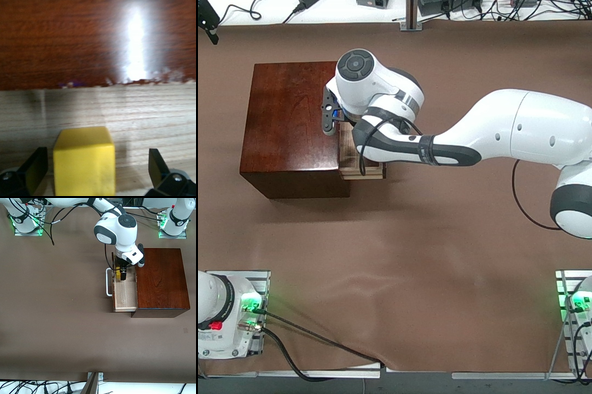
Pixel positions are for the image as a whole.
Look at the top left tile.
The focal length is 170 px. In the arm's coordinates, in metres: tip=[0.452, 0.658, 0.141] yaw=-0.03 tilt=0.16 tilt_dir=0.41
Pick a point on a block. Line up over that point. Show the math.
Block: pixel (84, 161)
Spot straight below the gripper: (99, 152)
Offset right in the picture ≈ -0.014 m
Offset up in the picture ≈ 0.007 m, after correcting for the viewing angle (in raw pixels, the point is below the landing spot)
Picture right, in the arm's axes = (cos(yaw), sin(yaw)) = (cos(-0.03), sin(-0.03)) = (1.000, -0.030)
Picture up, in the arm's axes = (-sin(yaw), cos(yaw)) = (0.030, 1.000)
Move = offset right · picture right + offset up · picture up = -0.014 · (1.000, -0.030) + 0.007 · (0.030, 1.000) = (-0.014, 0.007) m
New position = tip + move = (0.452, 0.658) + (-0.014, 0.007) = (0.438, 0.665) m
Distance to move = √((-0.014)² + 0.007²) = 0.016 m
Lined up before moving (within 0.02 m)? 0.016 < 0.02, so yes
